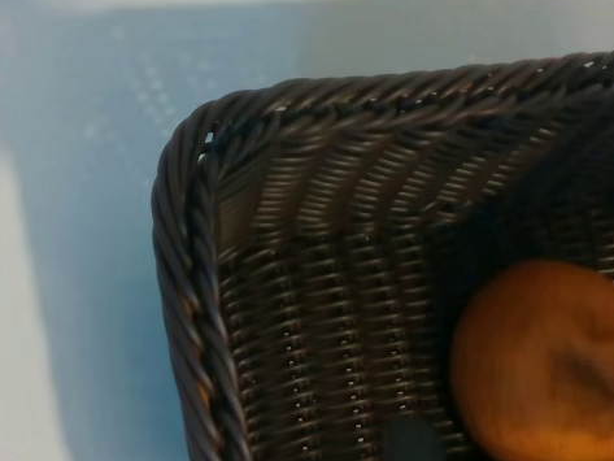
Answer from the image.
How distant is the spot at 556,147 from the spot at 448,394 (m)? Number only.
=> 0.089
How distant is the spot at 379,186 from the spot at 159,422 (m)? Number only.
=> 0.097
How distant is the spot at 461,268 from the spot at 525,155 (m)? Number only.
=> 0.045
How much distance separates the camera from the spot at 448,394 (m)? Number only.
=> 0.230
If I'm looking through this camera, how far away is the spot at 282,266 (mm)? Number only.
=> 212
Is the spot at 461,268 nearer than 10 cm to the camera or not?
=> No.
